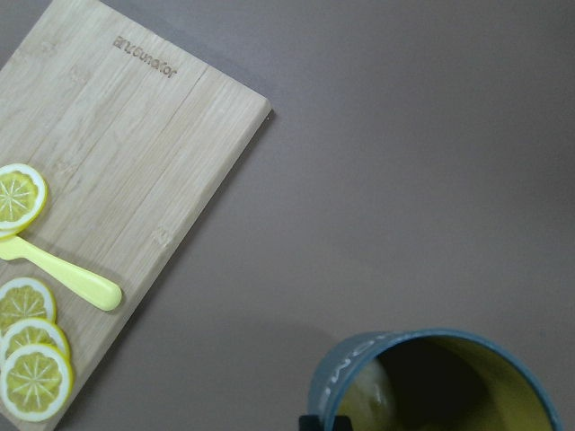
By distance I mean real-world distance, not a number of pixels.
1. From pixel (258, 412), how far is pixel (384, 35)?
0.327 m
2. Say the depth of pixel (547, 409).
0.181 m
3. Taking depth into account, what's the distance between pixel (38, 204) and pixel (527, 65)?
0.418 m
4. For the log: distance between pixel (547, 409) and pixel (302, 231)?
0.201 m
